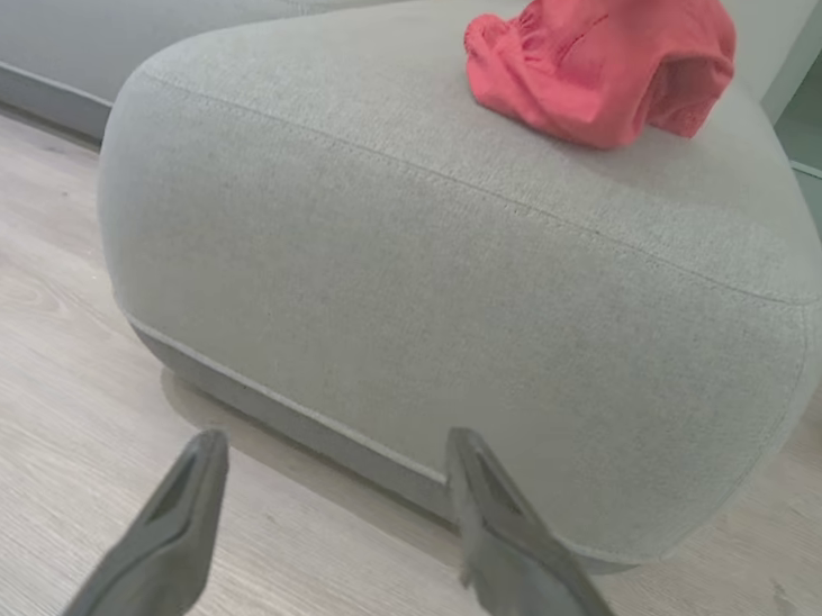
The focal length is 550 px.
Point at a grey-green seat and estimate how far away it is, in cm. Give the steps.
Position in the image: (424, 274)
Opposite edges: (111, 110), (814, 390)
Apparent size = √((814 - 111)² + (390 - 110)²) = 757 px
True size ≈ 56.6 cm
Distance from the camera = focal length · true size / apparent size = 550 · 56.6 / 757 = 41.1 cm
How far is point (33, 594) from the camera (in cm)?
46.1
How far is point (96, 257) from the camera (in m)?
0.830
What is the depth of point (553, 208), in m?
0.350
